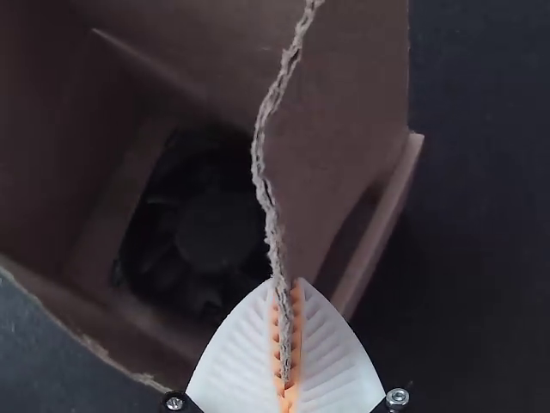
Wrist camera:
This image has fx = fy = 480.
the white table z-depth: no white table visible
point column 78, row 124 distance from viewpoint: 233 mm
